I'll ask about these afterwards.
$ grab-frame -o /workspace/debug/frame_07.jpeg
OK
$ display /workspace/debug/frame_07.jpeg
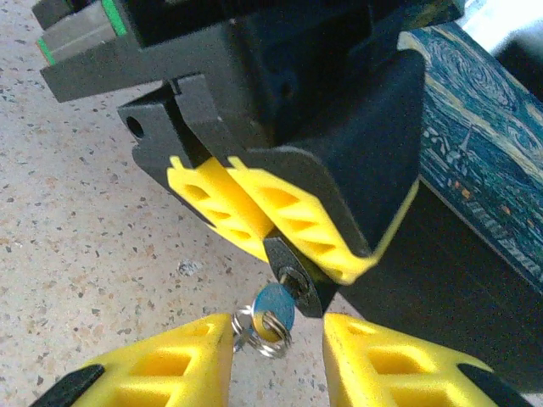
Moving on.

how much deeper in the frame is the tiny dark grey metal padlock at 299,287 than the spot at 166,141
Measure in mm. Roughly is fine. About 21 mm.
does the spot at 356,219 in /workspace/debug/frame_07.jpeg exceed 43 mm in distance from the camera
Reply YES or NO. YES.
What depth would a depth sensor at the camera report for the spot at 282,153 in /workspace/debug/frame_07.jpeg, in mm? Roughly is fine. About 59 mm.
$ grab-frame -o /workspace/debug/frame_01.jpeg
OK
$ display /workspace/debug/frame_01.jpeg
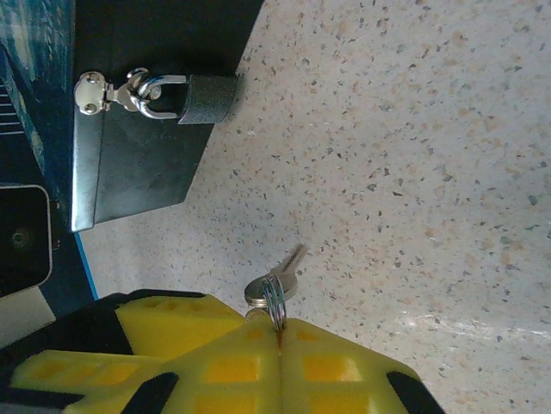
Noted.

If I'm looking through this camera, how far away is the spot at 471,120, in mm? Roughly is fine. About 112 mm.
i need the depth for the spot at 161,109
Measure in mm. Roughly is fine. About 174 mm.
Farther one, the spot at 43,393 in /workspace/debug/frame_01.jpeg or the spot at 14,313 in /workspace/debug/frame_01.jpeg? The spot at 14,313 in /workspace/debug/frame_01.jpeg.
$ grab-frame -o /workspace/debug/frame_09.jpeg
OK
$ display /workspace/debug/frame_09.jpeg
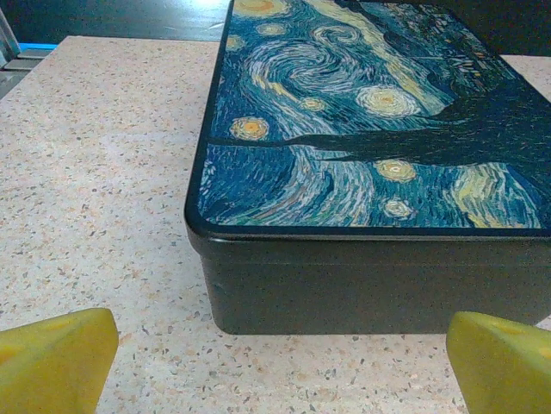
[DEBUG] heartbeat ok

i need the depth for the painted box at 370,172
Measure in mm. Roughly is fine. About 130 mm.
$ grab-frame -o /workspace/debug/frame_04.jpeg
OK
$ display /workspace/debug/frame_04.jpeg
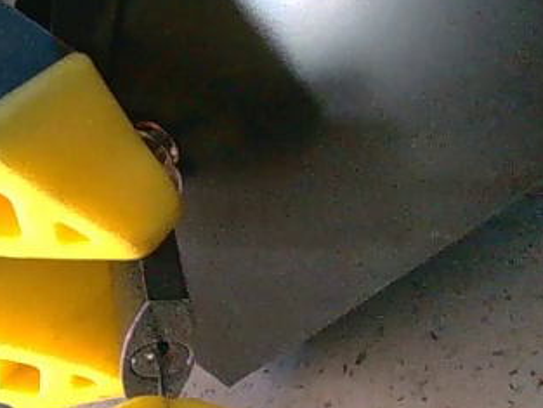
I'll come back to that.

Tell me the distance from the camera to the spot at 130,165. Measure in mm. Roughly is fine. About 119 mm.
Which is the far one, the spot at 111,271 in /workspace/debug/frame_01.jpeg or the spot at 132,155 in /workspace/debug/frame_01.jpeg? The spot at 111,271 in /workspace/debug/frame_01.jpeg.
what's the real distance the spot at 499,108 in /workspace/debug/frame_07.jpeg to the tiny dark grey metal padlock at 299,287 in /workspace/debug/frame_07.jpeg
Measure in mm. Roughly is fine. About 165 mm.
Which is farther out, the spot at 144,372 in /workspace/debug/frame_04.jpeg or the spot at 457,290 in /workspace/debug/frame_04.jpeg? The spot at 457,290 in /workspace/debug/frame_04.jpeg.
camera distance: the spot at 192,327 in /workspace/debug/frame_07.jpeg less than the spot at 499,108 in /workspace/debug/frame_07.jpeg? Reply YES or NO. YES.
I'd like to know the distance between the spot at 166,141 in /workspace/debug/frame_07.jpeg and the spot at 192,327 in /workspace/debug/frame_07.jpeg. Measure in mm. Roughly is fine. About 45 mm.
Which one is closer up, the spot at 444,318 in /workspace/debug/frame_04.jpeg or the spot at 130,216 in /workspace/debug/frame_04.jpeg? The spot at 130,216 in /workspace/debug/frame_04.jpeg.
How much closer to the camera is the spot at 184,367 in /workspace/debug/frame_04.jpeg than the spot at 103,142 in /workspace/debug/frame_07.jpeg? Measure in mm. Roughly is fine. 44 mm.
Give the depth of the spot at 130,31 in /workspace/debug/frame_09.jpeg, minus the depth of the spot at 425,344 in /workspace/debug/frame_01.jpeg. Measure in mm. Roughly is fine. 260 mm.
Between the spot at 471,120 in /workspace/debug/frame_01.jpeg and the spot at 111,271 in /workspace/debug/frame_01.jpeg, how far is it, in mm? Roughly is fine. About 518 mm.
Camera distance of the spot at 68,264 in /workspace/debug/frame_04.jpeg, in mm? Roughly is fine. About 137 mm.
